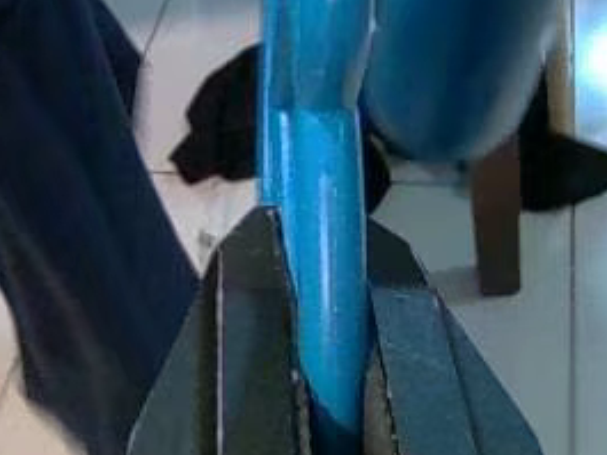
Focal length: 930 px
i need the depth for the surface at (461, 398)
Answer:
77 millimeters
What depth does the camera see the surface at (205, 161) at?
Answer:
1208 millimeters
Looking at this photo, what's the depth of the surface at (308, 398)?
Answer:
79 millimeters
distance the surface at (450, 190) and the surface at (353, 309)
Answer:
1030 millimeters
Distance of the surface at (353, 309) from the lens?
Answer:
81 millimeters
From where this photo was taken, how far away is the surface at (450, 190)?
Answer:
1096 millimeters
